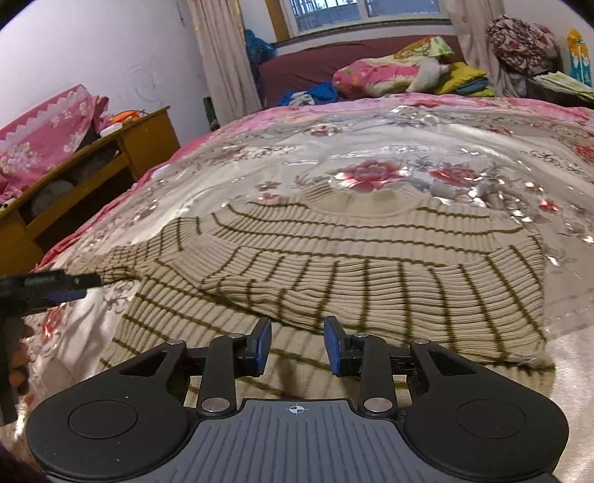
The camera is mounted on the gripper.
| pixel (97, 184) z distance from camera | 1.01 metres. |
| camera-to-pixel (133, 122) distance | 1.12 metres. |
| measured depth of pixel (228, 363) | 0.08 metres. |
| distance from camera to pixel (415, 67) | 1.20 metres. |
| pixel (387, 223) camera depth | 0.28 metres. |
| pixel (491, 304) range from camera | 0.16 metres. |
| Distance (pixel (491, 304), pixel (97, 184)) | 1.41 metres. |
